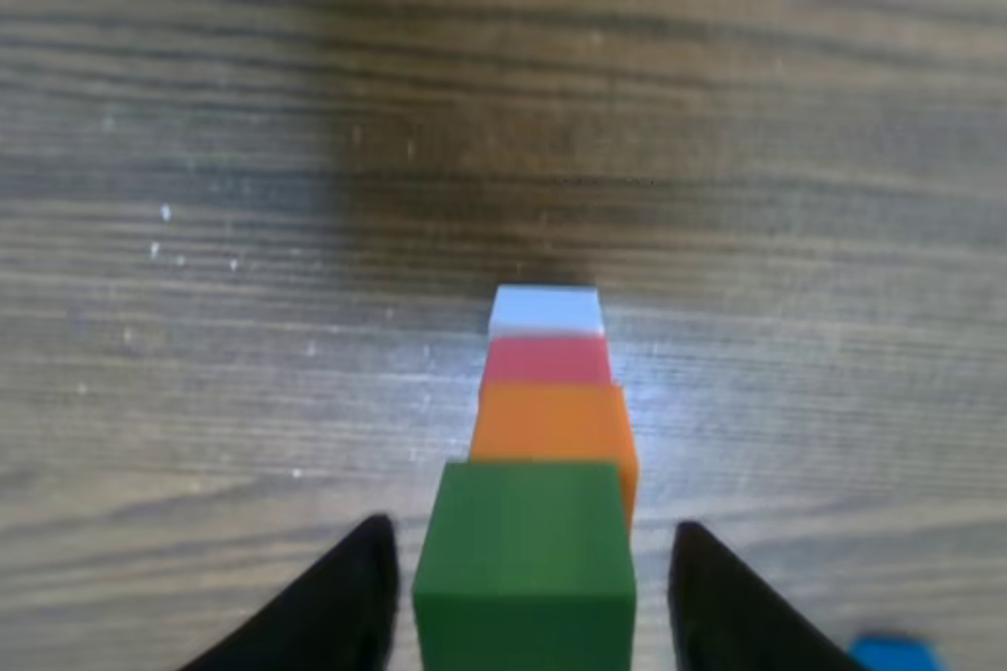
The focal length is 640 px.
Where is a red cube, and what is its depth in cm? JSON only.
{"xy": [549, 358], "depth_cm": 13.1}
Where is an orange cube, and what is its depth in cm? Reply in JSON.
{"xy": [562, 423], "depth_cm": 11.0}
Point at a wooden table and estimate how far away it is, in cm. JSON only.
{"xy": [142, 232], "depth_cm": 16.3}
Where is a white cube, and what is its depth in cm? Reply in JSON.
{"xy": [547, 308], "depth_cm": 15.3}
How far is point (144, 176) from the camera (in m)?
0.16
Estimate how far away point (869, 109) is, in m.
0.15
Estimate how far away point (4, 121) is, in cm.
15.3
